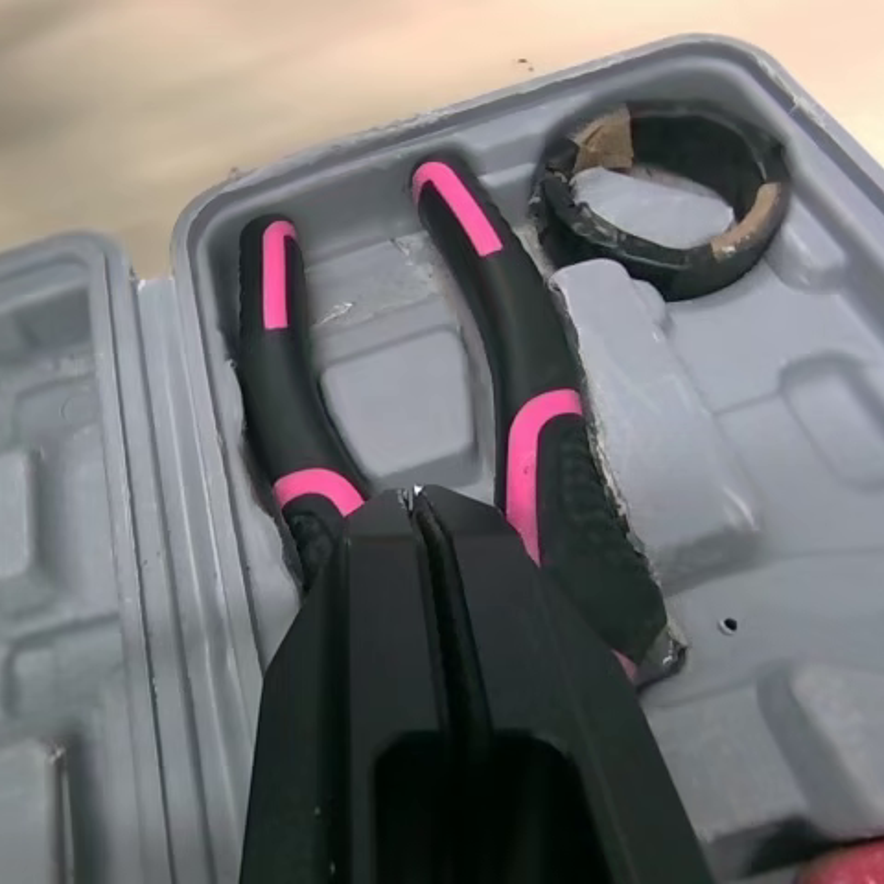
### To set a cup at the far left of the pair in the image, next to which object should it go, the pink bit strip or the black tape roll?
The pink bit strip

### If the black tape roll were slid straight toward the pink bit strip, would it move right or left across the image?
Left

